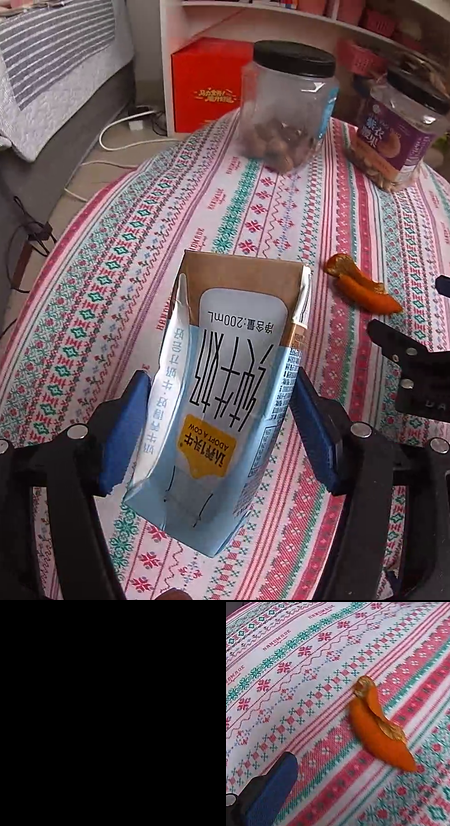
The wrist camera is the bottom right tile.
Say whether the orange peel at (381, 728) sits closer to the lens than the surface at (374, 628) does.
Yes.
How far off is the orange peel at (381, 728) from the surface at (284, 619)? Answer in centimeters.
About 20.8 cm.
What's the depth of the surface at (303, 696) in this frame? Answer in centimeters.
About 20.1 cm.
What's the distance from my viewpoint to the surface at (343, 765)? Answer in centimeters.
About 16.7 cm.
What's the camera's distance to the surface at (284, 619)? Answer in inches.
About 10.8 in.
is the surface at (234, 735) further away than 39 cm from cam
No.
